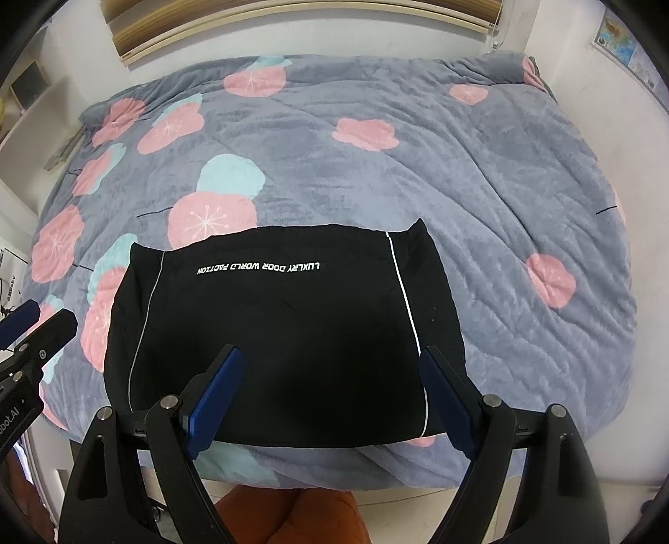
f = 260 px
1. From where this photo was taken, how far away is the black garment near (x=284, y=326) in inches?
The depth of the black garment near (x=284, y=326) is 13.6 in.
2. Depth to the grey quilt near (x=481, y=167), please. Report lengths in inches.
The camera sees the grey quilt near (x=481, y=167) at a depth of 18.4 in.
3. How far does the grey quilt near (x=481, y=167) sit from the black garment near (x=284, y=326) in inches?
The estimated distance from the grey quilt near (x=481, y=167) to the black garment near (x=284, y=326) is 20.4 in.
